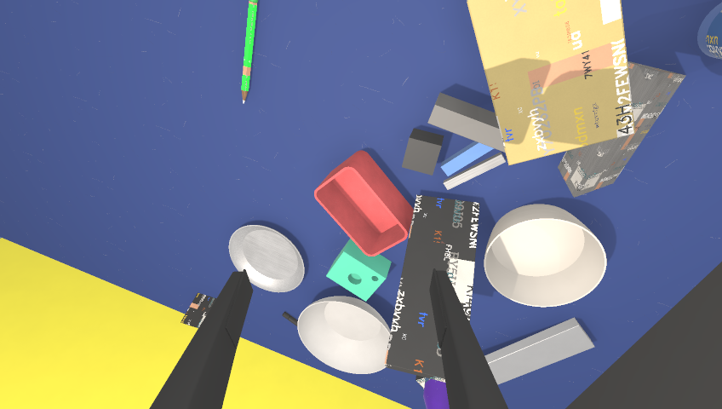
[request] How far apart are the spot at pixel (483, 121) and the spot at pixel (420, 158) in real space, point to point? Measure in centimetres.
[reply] Approximately 8.4 centimetres.
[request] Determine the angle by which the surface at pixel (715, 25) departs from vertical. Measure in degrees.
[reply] Approximately 0°.
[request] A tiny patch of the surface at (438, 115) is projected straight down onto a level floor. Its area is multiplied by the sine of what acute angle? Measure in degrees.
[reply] Approximately 90°.
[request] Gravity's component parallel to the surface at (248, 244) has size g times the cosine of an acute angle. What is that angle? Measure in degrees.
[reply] Approximately 90°.
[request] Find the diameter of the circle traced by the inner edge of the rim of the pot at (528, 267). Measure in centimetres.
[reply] Approximately 12.7 centimetres.
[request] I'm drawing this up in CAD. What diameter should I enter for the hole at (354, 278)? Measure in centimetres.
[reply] Approximately 2.1 centimetres.
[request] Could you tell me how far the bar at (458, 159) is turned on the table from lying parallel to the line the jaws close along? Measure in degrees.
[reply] Approximately 41°.
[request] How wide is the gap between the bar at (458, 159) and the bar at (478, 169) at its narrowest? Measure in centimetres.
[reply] Approximately 0.8 centimetres.
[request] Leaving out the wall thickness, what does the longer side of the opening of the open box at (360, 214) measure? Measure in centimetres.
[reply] Approximately 11.4 centimetres.
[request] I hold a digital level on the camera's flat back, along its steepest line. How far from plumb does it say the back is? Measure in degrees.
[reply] Approximately 57°.
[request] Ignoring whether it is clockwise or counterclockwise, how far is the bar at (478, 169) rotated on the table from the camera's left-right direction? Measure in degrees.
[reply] Approximately 37°.
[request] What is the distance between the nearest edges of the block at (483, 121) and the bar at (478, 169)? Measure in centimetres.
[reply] Approximately 1.9 centimetres.
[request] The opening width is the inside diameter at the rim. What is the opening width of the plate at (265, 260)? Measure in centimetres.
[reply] Approximately 13.8 centimetres.
